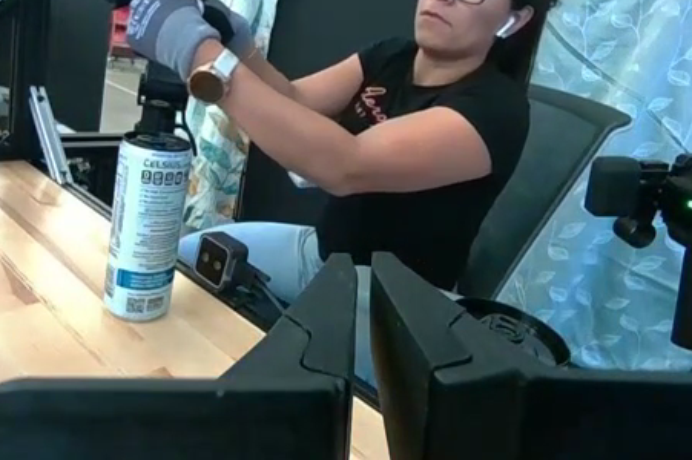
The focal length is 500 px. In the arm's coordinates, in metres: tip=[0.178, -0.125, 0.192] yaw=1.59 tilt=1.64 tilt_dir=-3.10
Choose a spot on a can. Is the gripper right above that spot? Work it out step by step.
Can: pixel (154, 155)
Going straight down, the gripper lands: below the picture
Error right in the picture ~ -0.131 m
Error up in the picture ~ 0.286 m
Picture right, in the arm's axes = (cos(yaw), sin(yaw)) = (cos(1.59), sin(1.59)) = (-0.019, 1.000)
Picture up, in the arm's axes = (-sin(yaw), cos(yaw)) = (-1.000, -0.019)
Move = error right * picture right + error up * picture up = -0.131 * (-0.019, 1.000) + 0.286 * (-1.000, -0.019) = (-0.284, -0.136) m
Target = tip + move = (0.178, -0.125) + (-0.284, -0.136) = (-0.106, -0.261) m
Distance to move = sqrt((-0.284)**2 + (-0.136)**2) = 0.315 m
Lined up (within 0.02 m)? 0.315 >= 0.02, so no
